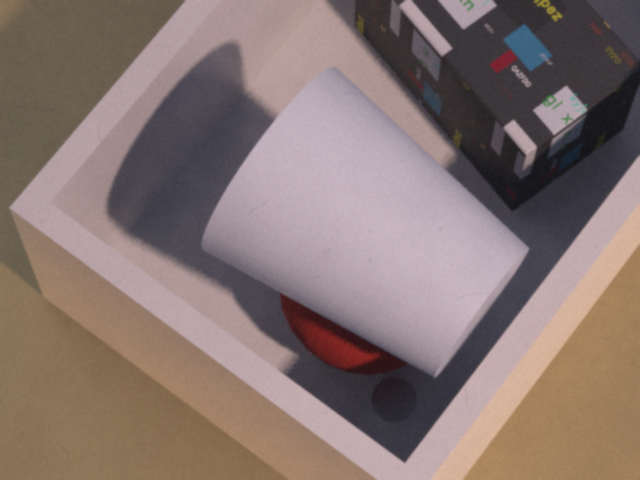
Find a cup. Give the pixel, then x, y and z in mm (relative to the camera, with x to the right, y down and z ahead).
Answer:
(364, 227), at (17, -5, 856)

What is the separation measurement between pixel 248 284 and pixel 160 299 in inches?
5.06

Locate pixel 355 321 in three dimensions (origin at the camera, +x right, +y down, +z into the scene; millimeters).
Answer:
(14, 32, 875)

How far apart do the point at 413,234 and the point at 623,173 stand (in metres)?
0.20

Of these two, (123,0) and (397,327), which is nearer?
(397,327)

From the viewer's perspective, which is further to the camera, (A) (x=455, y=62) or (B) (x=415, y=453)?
(A) (x=455, y=62)

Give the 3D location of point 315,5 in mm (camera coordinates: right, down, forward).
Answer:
(-2, -110, 1057)

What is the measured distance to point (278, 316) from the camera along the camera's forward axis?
3.307 ft

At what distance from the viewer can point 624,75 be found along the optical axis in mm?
965

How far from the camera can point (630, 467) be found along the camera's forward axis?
0.99 metres

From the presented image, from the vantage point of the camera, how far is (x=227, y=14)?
0.95 metres

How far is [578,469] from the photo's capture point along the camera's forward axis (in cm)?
98.9

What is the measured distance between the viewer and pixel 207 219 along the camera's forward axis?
102.3cm

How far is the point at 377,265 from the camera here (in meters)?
0.86

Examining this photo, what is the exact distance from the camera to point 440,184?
2.861 feet

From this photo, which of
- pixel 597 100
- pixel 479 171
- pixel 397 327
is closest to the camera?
pixel 397 327

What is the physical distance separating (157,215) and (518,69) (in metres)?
0.18

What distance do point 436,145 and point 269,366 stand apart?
0.20 m
